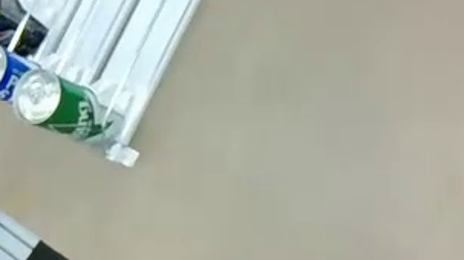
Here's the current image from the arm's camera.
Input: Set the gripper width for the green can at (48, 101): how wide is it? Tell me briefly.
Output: Around 46 mm, I'd say.
